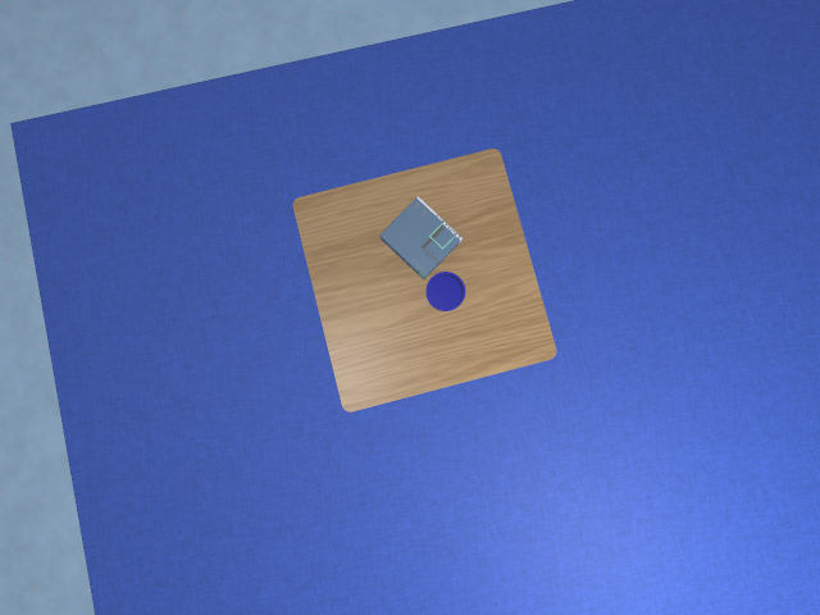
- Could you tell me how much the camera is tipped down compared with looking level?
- 85 degrees
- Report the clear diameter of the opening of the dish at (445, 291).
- 0.048 m
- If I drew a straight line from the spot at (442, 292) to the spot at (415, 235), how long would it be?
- 0.086 m
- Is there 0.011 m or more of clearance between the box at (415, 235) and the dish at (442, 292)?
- No
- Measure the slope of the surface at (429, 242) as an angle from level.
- 0 degrees
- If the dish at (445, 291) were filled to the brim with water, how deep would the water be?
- 0.016 m
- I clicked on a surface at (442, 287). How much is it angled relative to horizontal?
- 0 degrees
